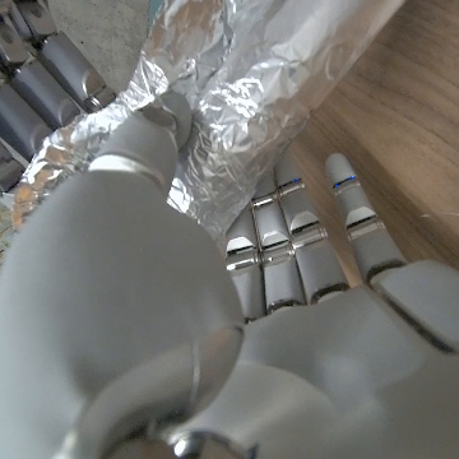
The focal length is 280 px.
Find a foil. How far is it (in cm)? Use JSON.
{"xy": [255, 56], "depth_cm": 10.5}
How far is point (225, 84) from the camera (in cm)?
10.9
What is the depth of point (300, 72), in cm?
10.3
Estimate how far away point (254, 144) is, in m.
0.111
